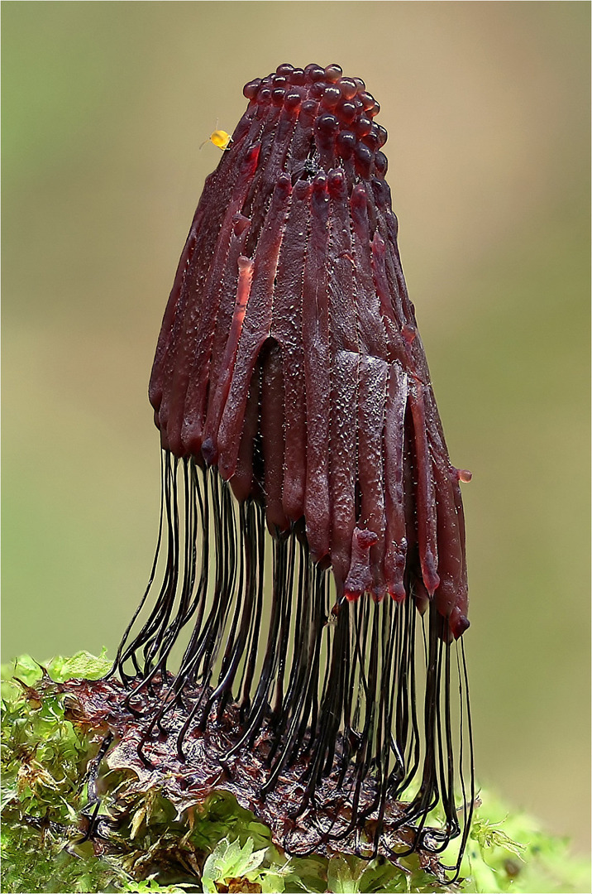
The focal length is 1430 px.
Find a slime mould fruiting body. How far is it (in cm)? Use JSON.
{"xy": [306, 502], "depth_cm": 2.5}
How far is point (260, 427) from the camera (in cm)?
2.6
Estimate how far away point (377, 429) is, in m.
0.026
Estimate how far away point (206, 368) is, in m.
0.027
